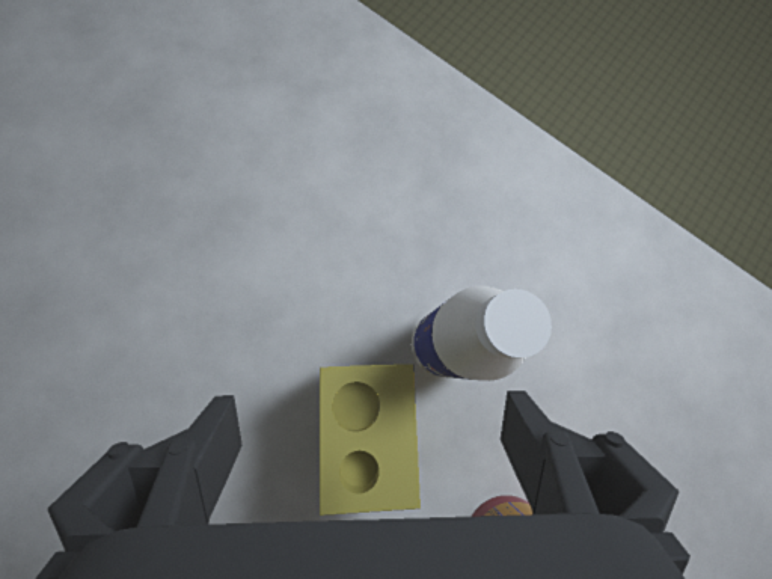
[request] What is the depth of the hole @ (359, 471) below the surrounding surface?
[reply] About 1.3 centimeters.
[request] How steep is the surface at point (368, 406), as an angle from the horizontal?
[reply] About 1 degree.
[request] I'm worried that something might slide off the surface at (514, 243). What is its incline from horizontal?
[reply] About 0 degrees.
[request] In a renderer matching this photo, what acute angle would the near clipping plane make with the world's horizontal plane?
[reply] About 12 degrees.
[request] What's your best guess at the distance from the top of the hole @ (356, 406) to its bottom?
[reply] About 0.8 centimeters.
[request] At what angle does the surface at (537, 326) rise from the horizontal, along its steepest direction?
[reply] About 0 degrees.
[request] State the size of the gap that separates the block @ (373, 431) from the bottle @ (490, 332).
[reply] About 1.3 centimeters.
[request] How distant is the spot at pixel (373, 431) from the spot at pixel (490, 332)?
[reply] About 9.9 centimeters.
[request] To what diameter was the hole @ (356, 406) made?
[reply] About 2.8 centimeters.
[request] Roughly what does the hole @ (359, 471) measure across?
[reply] About 2.3 centimeters.
